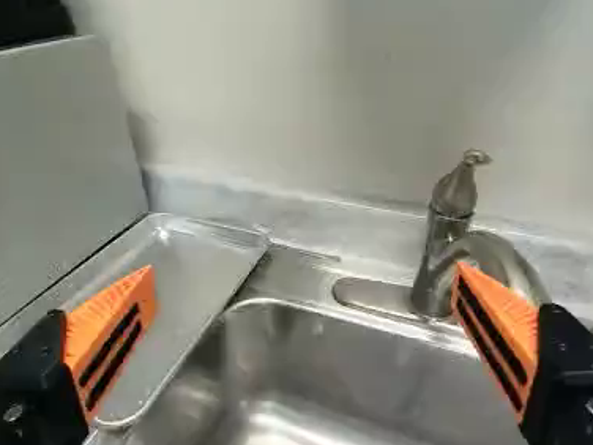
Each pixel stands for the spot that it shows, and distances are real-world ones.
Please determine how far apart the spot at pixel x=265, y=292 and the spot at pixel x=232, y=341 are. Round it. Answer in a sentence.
The vector from the spot at pixel x=265, y=292 to the spot at pixel x=232, y=341 has a length of 8 centimetres.
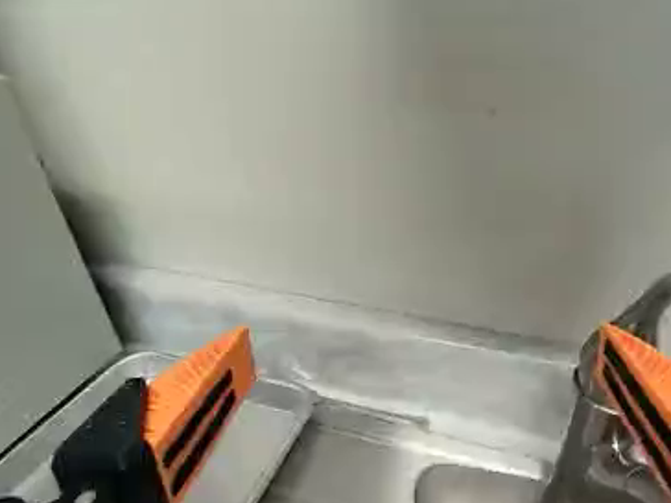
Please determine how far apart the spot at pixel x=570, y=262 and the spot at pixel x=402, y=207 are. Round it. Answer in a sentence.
The vector from the spot at pixel x=570, y=262 to the spot at pixel x=402, y=207 has a length of 15 centimetres.
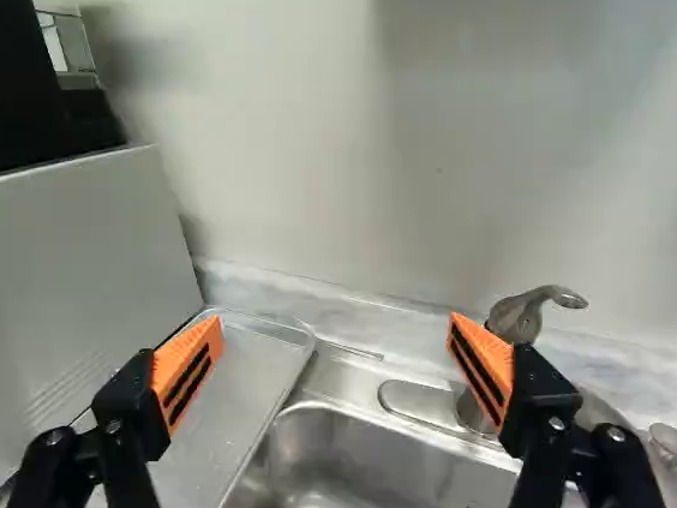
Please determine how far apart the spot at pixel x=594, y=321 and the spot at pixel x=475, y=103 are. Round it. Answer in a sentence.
The vector from the spot at pixel x=594, y=321 to the spot at pixel x=475, y=103 has a length of 32 centimetres.
